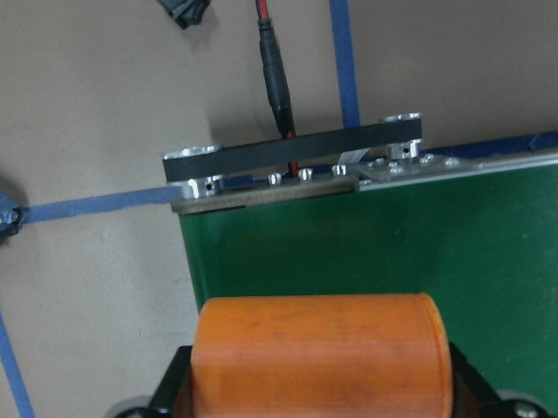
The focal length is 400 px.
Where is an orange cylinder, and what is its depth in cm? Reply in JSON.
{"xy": [367, 354], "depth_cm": 13.3}
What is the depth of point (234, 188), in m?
0.18
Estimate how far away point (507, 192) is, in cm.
17.5
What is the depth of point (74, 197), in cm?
24.1
